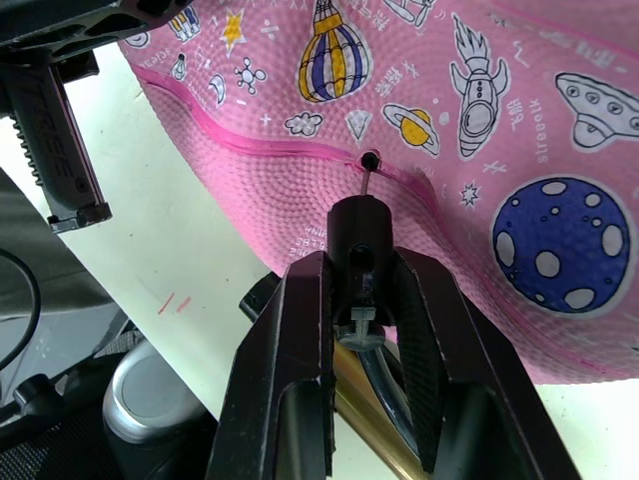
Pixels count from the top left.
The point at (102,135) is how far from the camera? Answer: The camera is 0.254m from the point at (102,135).
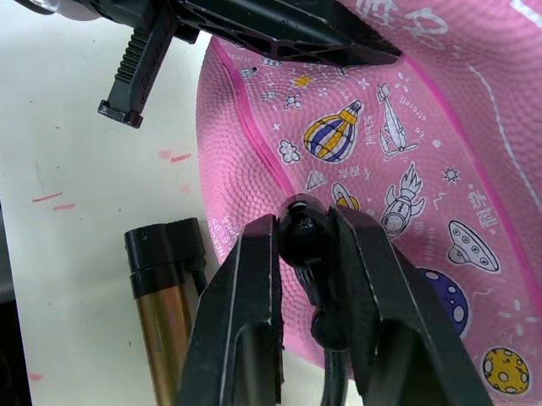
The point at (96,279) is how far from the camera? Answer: The camera is 0.220m from the point at (96,279).
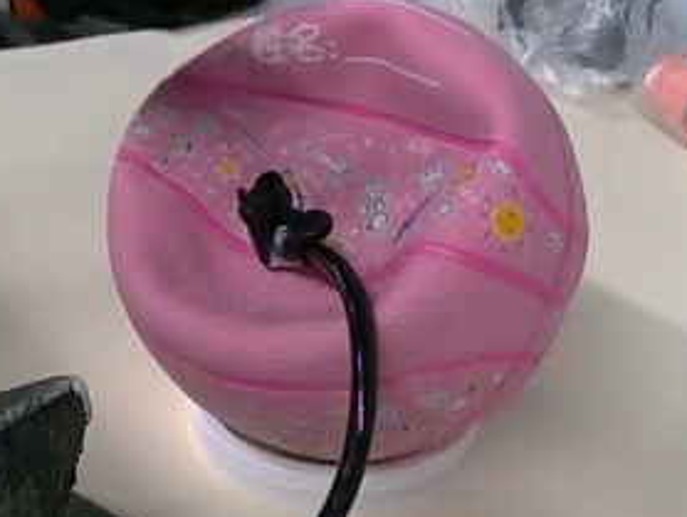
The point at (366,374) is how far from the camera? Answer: The camera is 0.266m from the point at (366,374).
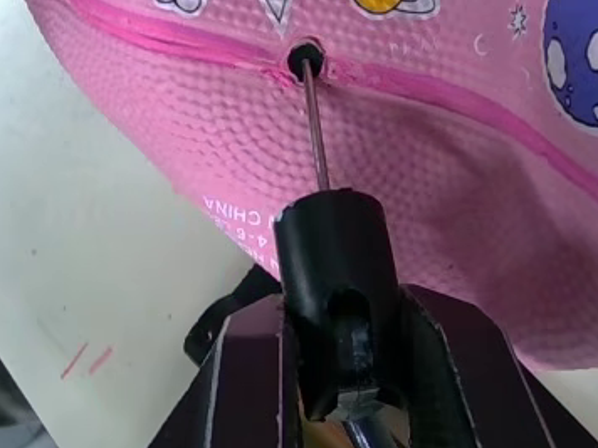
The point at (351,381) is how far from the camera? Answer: The camera is 0.087m from the point at (351,381).
